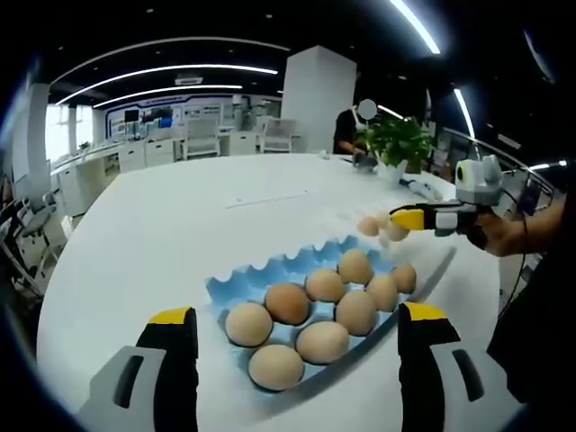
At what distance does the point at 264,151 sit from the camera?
2.71 meters

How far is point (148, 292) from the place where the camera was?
18.5cm

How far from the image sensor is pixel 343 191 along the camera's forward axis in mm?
610

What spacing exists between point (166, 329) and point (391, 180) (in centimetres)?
94.3

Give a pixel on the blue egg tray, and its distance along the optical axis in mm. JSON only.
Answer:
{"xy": [236, 283], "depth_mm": 206}

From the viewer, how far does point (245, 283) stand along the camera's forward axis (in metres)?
0.21

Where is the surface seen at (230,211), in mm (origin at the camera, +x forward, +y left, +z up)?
(412, 143, 18)

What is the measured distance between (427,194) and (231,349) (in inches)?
34.81

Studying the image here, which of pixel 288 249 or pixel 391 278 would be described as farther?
pixel 288 249

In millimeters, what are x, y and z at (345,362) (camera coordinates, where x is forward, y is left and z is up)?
(151, -52, -147)

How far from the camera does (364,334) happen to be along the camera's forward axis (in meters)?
0.15

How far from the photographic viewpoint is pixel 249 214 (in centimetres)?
40.5

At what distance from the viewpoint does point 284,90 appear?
3.37 metres

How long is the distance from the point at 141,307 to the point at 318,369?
8.51 inches

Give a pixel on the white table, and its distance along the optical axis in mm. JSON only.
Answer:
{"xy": [162, 234], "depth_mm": 302}

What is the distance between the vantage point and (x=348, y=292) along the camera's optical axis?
195mm

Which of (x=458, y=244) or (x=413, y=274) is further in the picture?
(x=458, y=244)

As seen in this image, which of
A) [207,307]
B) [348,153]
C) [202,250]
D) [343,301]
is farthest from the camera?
[348,153]

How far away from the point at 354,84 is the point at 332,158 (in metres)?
3.10
